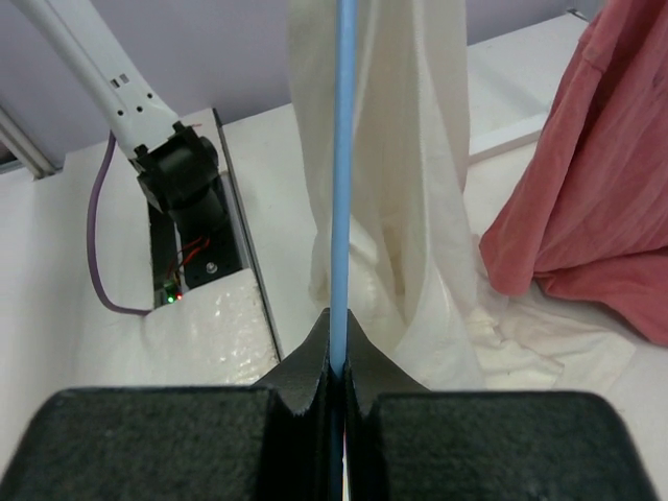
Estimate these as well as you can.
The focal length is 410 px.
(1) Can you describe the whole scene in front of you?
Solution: A blue rod runs upright through the middle of my view, above the dark jaws of my gripper, with cream fabric hanging behind it. Reddish-pink fabric is on the right, and on the left a white arm-like piece with a black joint stands on a dark base with small wires and lit indicator lights. The surfaces behind are mostly white, with a greyish wall beyond.
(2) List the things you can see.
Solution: Blue rod, cream fabric, reddish-pink fabric, white arm with a black joint, purple cable, small wires, indicator lights, dark gripper jaws, white surfaces.
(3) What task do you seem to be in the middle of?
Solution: I seem to be handling cloth on or near a blue rod, perhaps hanging up a garment.
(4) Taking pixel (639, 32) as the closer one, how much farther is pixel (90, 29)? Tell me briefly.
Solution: Something like 140mm.
